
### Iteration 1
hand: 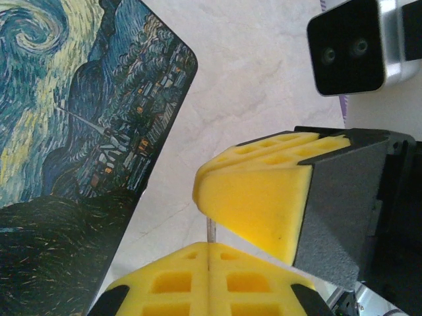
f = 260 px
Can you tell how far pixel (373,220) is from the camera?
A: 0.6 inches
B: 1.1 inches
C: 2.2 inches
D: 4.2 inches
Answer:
D: 4.2 inches

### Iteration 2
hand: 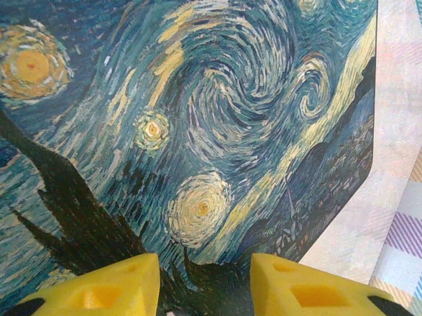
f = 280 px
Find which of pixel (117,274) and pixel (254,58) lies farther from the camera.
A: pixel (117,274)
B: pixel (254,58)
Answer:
B: pixel (254,58)
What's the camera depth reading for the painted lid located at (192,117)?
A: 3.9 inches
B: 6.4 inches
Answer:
A: 3.9 inches
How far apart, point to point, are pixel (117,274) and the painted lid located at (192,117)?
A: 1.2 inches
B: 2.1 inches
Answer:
B: 2.1 inches
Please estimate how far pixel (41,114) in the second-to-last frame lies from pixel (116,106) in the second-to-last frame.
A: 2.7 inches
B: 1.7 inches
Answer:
B: 1.7 inches
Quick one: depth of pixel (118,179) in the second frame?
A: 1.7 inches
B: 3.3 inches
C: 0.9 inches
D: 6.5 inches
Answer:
B: 3.3 inches

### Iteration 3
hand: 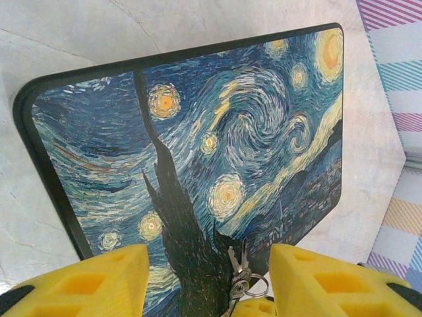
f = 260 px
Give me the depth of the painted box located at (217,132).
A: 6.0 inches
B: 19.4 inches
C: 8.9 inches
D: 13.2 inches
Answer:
A: 6.0 inches
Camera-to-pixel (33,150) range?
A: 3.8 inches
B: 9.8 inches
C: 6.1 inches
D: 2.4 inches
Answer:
A: 3.8 inches

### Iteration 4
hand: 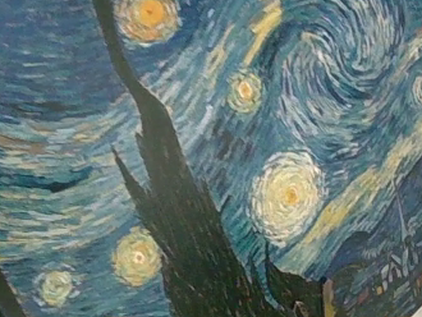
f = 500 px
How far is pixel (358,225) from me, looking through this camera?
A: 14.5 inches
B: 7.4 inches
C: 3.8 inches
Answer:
B: 7.4 inches
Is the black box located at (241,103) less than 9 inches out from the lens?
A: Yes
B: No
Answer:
A: Yes
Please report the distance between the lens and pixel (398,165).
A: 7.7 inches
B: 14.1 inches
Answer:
A: 7.7 inches

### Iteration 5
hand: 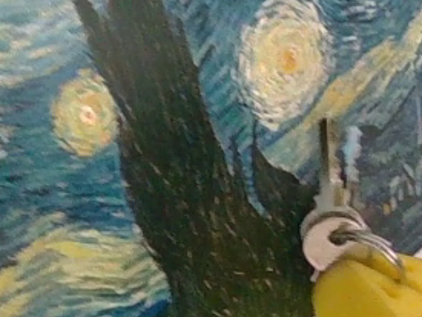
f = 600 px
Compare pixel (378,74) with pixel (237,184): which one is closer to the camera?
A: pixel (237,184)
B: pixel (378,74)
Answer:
A: pixel (237,184)
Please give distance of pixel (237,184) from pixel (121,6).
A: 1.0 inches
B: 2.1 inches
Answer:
B: 2.1 inches
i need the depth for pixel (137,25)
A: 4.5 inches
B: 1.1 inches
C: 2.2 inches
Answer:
A: 4.5 inches

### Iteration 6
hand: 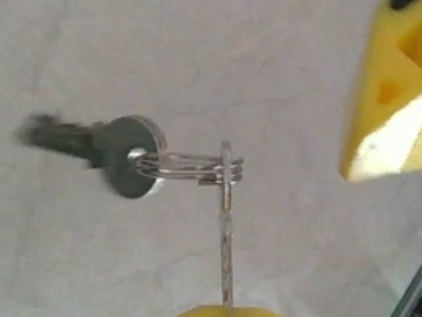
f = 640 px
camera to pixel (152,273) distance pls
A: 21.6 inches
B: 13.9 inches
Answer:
B: 13.9 inches
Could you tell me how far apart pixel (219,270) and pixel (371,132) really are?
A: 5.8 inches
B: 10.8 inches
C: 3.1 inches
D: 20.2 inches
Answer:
B: 10.8 inches
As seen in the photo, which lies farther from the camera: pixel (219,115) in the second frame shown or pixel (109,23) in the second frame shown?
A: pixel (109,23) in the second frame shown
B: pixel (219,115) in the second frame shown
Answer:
B: pixel (219,115) in the second frame shown
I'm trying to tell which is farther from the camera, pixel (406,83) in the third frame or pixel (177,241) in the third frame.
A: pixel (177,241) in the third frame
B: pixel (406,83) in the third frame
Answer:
B: pixel (406,83) in the third frame
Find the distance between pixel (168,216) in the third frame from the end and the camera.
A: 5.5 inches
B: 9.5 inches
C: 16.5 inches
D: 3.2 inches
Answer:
A: 5.5 inches
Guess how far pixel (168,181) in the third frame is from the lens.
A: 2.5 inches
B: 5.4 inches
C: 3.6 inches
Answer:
B: 5.4 inches
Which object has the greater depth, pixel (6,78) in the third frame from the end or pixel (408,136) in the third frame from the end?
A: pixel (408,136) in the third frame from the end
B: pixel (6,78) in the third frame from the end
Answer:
A: pixel (408,136) in the third frame from the end
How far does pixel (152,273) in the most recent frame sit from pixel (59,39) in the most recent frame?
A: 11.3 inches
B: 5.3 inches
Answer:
B: 5.3 inches
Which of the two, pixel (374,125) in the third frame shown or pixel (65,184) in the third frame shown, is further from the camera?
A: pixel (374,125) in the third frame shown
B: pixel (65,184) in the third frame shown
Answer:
A: pixel (374,125) in the third frame shown
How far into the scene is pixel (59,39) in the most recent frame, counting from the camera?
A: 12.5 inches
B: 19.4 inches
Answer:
A: 12.5 inches
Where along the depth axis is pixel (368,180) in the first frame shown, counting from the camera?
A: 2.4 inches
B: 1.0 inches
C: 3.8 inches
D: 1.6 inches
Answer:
C: 3.8 inches
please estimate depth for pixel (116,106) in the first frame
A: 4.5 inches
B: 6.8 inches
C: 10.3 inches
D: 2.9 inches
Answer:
B: 6.8 inches
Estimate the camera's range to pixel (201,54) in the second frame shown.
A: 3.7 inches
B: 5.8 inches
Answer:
A: 3.7 inches
